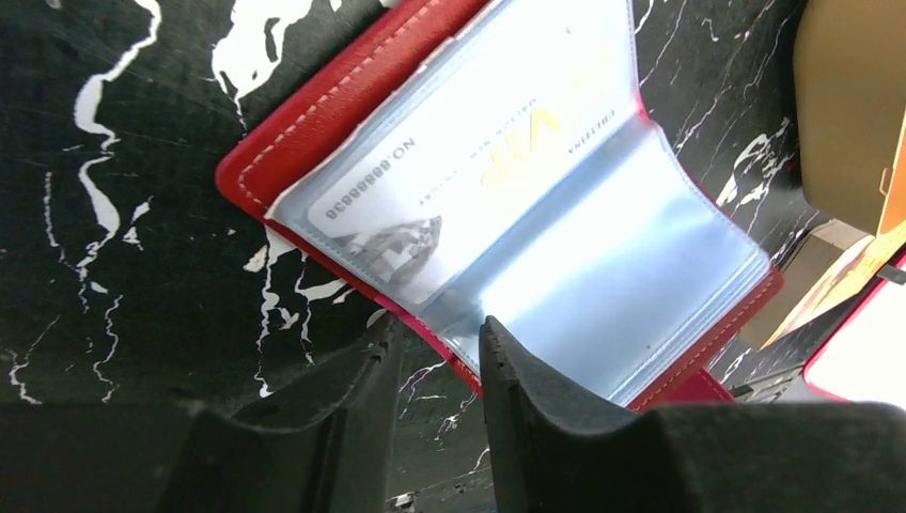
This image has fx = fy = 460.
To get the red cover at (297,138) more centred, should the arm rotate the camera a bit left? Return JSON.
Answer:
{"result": "yes"}
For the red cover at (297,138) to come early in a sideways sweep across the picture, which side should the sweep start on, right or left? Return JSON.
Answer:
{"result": "left"}
